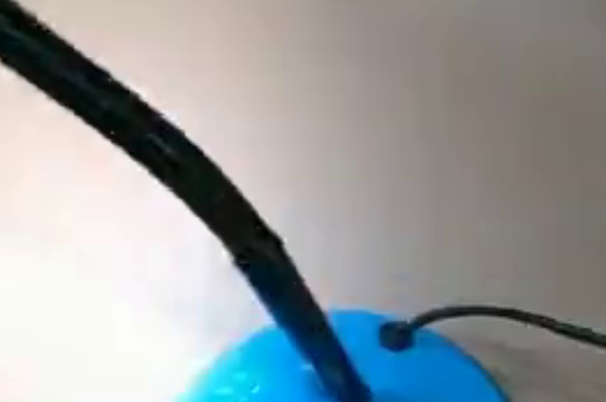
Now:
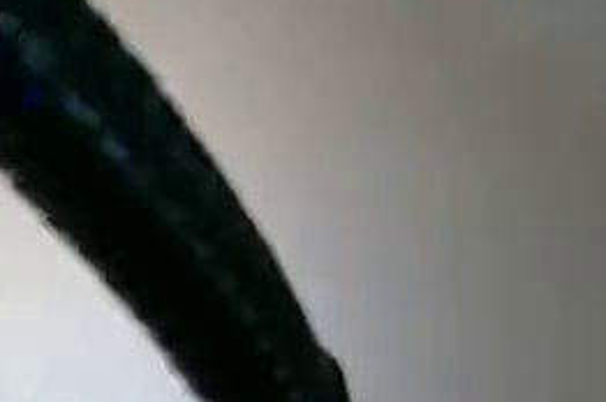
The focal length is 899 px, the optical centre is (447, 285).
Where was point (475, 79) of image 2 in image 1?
[379, 39]
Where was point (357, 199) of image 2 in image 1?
[308, 134]
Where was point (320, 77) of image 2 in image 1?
[272, 48]
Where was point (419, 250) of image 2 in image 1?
[352, 164]
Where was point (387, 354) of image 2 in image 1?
[338, 234]
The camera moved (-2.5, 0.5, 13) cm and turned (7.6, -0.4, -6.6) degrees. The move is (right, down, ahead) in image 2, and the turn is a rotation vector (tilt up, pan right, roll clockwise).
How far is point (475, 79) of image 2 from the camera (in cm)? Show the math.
Match in image 1: (379, 39)
Lens distortion: small
With the camera's turn undone = (379, 39) rotated by (-7.6, 0.4, 6.6) degrees = (408, 158)
Shift in y = 158 - 79 = 79 px
Pixels from centre = 158 - 285 = -127 px
Depth = (focal length · move down - pixels from centre · move ahead) / shift = (899 · 0.5 - (-127) · 13) / 79 = (449.5 - (-1651)) / 79 = 2100.5 / 79 = 26.6 cm
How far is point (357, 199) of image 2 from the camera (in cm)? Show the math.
Match in image 1: (308, 134)
Lens distortion: small
With the camera's turn undone = (308, 134) rotated by (-7.6, 0.4, 6.6) degrees = (328, 240)
Shift in y = 240 - 199 = 41 px
Pixels from centre = 240 - 285 = -45 px
Depth = (focal length · move down - pixels from centre · move ahead) / shift = (899 · 0.5 - (-45) · 13) / 41 = (449.5 - (-585)) / 41 = 1034.5 / 41 = 25.2 cm
